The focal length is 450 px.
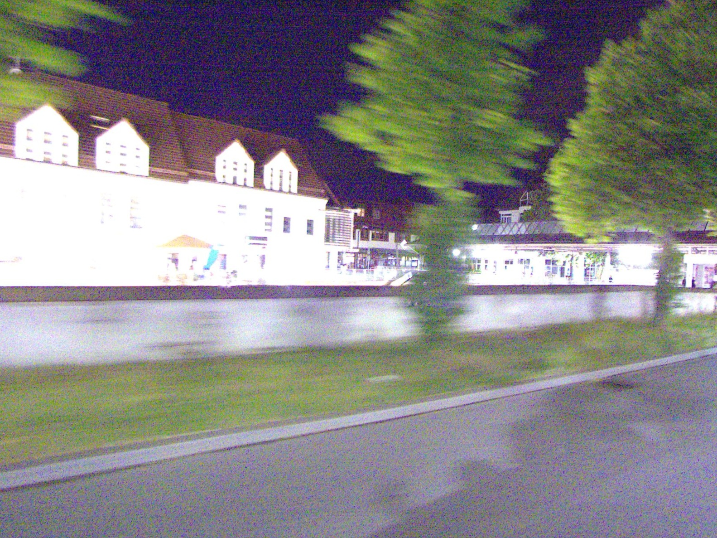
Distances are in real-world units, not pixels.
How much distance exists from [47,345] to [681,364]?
9.24m

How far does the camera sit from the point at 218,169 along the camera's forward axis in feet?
112

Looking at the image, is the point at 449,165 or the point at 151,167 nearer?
the point at 449,165

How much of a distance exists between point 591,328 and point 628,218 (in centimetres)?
311

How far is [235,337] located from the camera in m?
6.53

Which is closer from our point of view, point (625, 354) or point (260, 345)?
point (260, 345)

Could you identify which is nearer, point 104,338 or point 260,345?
point 104,338

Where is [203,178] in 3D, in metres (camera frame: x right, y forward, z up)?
(-11.54, 33.21, 6.45)

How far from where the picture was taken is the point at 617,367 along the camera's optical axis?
689cm

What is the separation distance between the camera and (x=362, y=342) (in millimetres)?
7553

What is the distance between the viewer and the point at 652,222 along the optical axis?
10.4 m

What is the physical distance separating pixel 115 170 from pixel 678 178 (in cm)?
2999

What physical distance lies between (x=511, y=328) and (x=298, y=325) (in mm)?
5074

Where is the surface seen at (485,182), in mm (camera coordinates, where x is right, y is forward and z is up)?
(1878, 6564, 1227)

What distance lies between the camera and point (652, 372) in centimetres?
673

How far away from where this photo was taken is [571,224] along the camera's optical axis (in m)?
11.4

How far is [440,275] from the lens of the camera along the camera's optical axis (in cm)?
628

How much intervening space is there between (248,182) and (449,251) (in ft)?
103

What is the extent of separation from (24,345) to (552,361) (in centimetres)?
686

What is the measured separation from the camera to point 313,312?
713 cm

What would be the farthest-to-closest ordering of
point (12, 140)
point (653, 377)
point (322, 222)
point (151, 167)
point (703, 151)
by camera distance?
1. point (322, 222)
2. point (151, 167)
3. point (12, 140)
4. point (703, 151)
5. point (653, 377)

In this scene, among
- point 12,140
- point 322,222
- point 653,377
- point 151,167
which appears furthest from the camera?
point 322,222

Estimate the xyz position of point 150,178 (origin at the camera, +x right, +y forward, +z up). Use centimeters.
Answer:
(-1394, 3002, 579)
